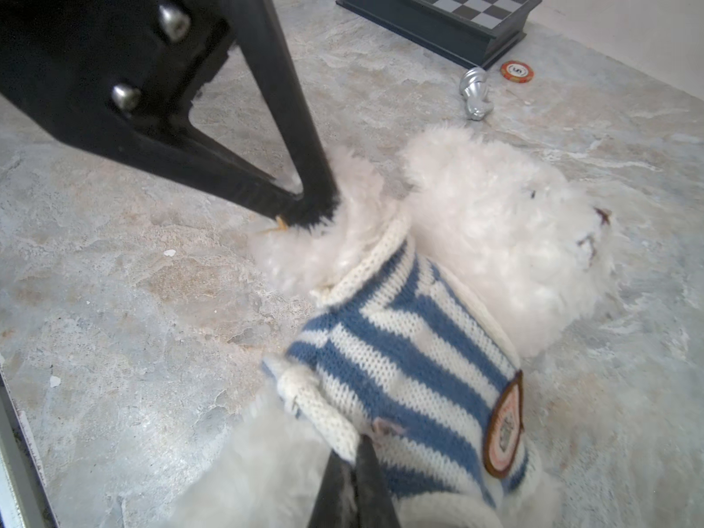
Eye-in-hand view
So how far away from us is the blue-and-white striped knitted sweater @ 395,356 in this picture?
About 9.9 cm
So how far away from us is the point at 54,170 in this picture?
About 28.6 cm
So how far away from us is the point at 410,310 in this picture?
About 10.9 cm
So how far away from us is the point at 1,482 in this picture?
About 16.4 cm
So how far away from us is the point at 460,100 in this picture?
About 36.3 cm
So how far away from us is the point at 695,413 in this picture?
About 20.4 cm
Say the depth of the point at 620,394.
About 20.7 cm
